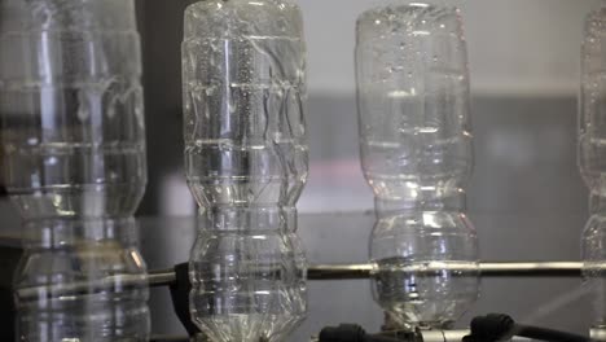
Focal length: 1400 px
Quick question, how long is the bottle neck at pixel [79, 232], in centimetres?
6.7 centimetres.
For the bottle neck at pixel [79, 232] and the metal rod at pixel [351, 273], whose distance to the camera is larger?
The metal rod.
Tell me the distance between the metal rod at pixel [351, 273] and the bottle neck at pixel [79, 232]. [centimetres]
28.8 centimetres.
